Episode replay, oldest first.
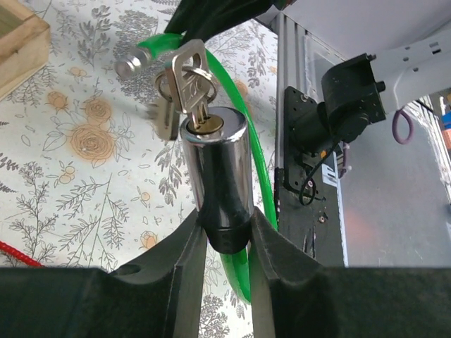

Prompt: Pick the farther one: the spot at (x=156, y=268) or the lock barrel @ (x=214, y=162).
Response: The lock barrel @ (x=214, y=162)

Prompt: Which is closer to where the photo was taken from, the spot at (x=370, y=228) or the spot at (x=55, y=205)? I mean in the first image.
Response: The spot at (x=55, y=205)

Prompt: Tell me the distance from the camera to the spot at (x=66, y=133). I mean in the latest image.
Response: About 30.4 cm

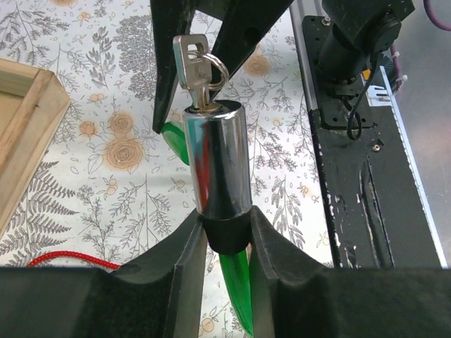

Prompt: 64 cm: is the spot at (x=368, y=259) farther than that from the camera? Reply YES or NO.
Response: NO

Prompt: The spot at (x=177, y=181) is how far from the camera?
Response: About 35.2 cm

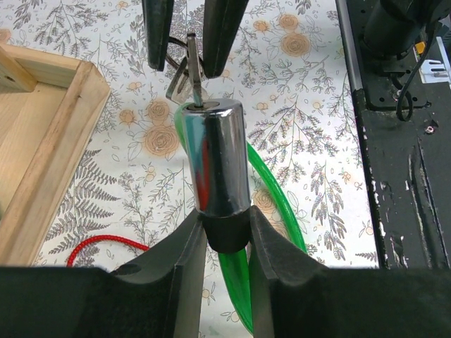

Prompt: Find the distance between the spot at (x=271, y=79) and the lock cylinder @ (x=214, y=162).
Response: About 31.3 cm

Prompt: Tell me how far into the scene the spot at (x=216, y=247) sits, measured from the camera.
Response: About 12.0 cm

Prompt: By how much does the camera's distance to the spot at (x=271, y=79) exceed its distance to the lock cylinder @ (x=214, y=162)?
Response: About 28.6 cm

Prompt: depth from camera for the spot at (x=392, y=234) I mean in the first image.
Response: About 51.5 cm

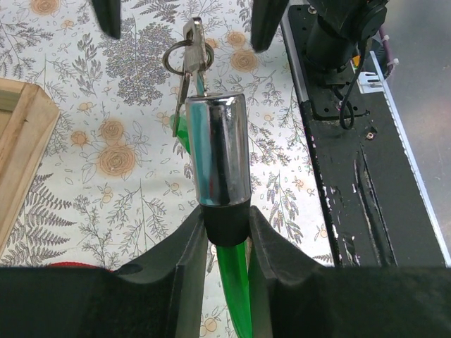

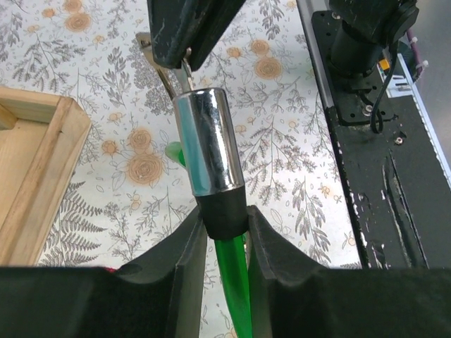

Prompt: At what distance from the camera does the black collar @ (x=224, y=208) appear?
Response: About 11.5 cm

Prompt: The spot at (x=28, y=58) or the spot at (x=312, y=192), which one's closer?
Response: The spot at (x=312, y=192)

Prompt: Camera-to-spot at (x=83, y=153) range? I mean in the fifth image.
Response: About 38.1 cm

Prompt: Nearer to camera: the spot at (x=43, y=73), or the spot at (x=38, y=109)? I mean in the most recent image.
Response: The spot at (x=38, y=109)

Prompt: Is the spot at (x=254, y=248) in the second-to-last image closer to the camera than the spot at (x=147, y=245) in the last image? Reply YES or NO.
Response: YES

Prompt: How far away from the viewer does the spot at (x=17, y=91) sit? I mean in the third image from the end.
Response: About 39.0 cm

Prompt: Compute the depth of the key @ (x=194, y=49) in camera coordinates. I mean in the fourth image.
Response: About 10.5 cm

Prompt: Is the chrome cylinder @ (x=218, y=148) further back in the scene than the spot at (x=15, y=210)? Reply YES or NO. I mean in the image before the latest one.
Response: NO

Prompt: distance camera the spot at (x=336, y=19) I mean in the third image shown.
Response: About 41.9 cm

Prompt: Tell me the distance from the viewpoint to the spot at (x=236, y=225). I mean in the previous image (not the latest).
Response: About 11.6 cm

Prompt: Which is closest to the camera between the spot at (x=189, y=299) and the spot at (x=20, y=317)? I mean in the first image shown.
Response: The spot at (x=20, y=317)

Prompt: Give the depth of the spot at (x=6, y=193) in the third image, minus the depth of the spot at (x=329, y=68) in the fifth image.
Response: -7.2 cm

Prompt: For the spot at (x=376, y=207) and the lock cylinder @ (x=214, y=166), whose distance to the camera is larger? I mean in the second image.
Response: The spot at (x=376, y=207)

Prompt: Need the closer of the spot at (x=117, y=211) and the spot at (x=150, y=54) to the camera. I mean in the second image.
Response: The spot at (x=117, y=211)

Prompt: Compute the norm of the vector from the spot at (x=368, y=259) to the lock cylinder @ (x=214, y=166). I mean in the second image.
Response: About 30.2 cm

